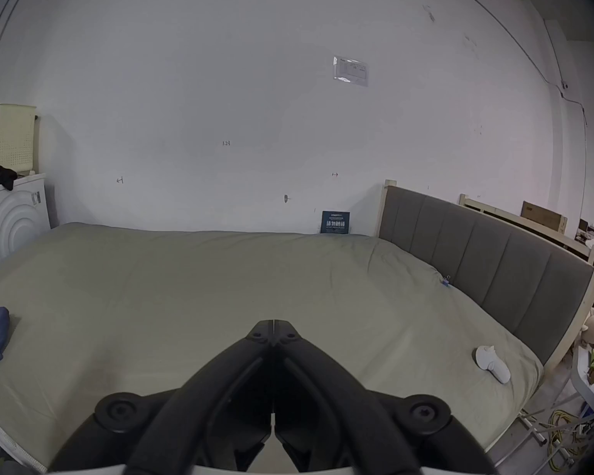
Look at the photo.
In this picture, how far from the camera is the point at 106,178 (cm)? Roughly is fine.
92 cm

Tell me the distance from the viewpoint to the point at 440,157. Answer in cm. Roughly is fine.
131 cm

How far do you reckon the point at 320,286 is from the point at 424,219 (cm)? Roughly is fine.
59 cm

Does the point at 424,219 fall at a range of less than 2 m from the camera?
yes

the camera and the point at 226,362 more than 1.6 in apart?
yes

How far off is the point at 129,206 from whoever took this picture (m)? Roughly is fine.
1.01 m

